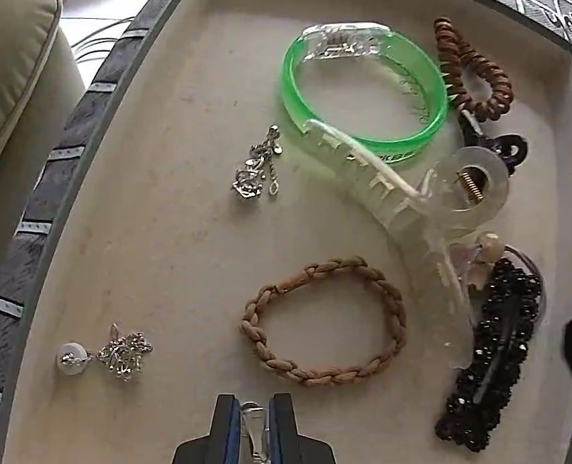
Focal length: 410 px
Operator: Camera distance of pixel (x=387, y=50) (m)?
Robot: 0.194 m
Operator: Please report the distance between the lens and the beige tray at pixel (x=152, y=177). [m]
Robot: 0.169 m
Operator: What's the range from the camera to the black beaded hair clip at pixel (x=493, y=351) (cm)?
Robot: 15.1 cm
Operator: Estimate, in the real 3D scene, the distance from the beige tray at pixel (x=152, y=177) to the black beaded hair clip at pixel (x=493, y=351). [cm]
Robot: 16.0 cm
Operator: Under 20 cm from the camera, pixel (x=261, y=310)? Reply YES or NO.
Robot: YES
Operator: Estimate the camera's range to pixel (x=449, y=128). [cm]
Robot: 18.9 cm
